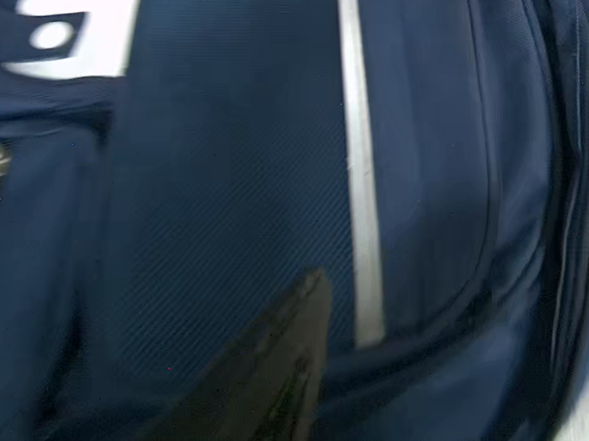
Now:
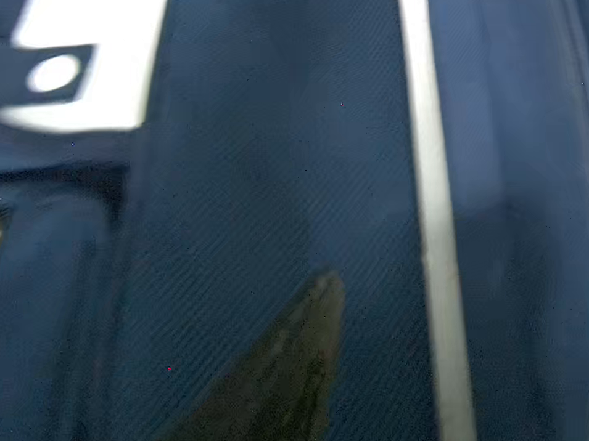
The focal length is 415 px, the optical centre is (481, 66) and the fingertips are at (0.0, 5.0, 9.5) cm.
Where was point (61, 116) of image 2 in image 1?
[58, 67]
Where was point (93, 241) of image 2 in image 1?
[84, 162]
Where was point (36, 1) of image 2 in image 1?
out of view
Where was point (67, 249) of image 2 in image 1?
[64, 169]
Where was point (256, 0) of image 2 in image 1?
out of view
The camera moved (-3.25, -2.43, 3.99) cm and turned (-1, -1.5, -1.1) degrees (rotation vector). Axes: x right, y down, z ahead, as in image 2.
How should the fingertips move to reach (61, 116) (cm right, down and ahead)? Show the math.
Match in image 1: (58, 67)
Lens distortion: small
Corrected for the turn = (58, 67) rotated by (1, 1.5, 1.1) degrees = (80, 52)
Disparity in y = 52 - 116 = -64 px
Pixels from centre = 52 - 66 = -14 px
Depth = (focal length * move down - pixels from centre * move ahead) / disparity = (415 * (-2.43) - (-14) * 3.99) / (-64) = (-1008.45 - (-55.86)) / (-64) = -952.59 / (-64) = 14.9 cm
Right of the camera ~ -15.2 cm
Down from the camera ~ 1.7 cm
Offset = (right, down, depth) - fingertips = (-15.2, 1.7, 14.9) - (0.0, 5.0, 9.5) = (-15.2, -3.3, 5.4) cm
Is that point where the fingertips would close? no
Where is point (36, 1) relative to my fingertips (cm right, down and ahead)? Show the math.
Match in image 1: out of view, so can't triangulate
Depth ~ 16.1 cm
Right of the camera ~ -17.4 cm
Down from the camera ~ -2.4 cm
Offset = (right, down, depth) - fingertips = (-17.4, -2.4, 16.1) - (0.0, 5.0, 9.5) = (-17.4, -7.4, 6.6) cm
Is that point where the fingertips would close? no
